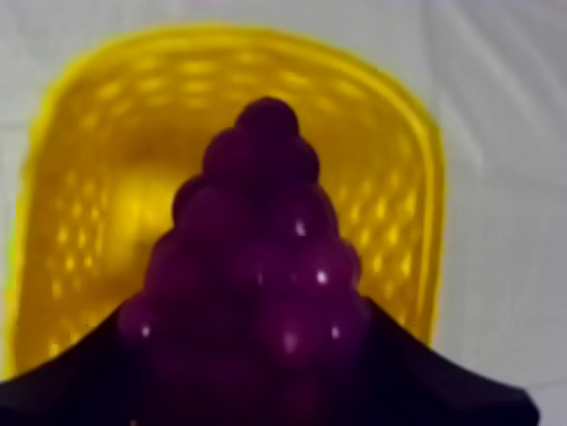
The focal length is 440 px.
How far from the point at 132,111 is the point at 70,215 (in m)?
0.065

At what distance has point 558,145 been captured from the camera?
328 mm

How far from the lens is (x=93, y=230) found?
21.5 centimetres

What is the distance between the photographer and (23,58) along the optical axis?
24.9 centimetres

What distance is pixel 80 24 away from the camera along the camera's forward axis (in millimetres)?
259

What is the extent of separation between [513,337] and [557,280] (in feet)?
0.216

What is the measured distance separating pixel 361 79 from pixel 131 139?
0.426 feet

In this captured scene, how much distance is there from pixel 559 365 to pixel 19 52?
49.3 cm

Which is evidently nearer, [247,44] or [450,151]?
[247,44]

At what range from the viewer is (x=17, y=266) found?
14.0cm

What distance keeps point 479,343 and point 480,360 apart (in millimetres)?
14

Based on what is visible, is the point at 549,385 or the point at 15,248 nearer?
the point at 15,248

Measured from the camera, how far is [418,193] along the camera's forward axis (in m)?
0.207

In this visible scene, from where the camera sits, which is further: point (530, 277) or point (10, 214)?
point (530, 277)

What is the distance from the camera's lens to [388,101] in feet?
0.652

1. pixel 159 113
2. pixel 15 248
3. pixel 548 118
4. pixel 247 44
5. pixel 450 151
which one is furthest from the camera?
pixel 548 118

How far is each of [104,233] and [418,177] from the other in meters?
0.169

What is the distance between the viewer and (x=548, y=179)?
1.057 feet

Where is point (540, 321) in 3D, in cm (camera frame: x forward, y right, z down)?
(31.1, 21.3, 8.9)

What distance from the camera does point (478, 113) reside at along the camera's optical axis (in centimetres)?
31.1

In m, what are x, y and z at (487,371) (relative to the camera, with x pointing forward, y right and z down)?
(0.298, 0.158, 0.121)

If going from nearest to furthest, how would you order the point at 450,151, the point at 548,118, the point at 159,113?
the point at 159,113 → the point at 450,151 → the point at 548,118

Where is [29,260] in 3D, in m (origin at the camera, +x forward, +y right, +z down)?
(0.147, -0.096, 0.018)
